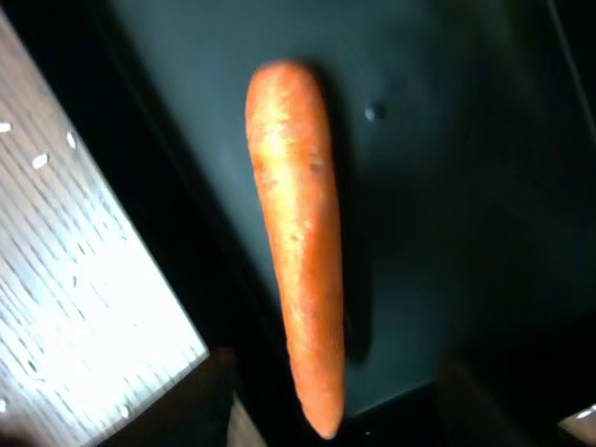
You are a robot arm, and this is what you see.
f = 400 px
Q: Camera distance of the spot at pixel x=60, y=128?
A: I'd say 0.176 metres.
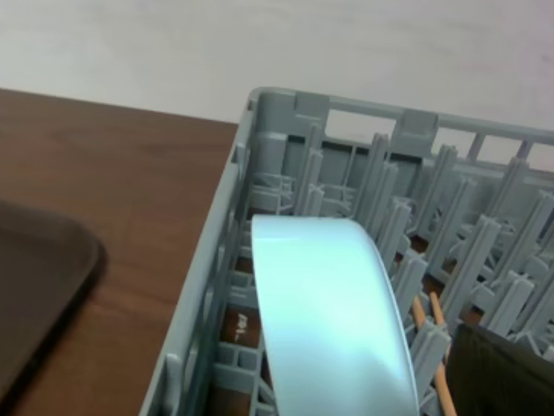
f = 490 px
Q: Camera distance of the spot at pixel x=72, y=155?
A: I'd say 0.486 metres.
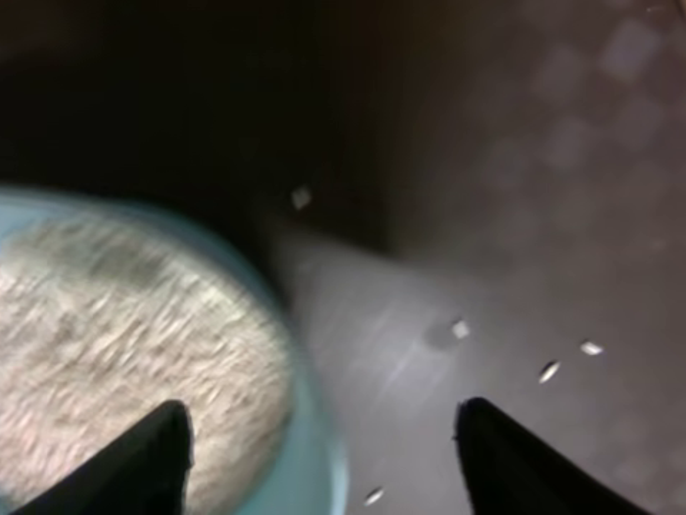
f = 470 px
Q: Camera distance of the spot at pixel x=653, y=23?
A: I'd say 0.115 metres.
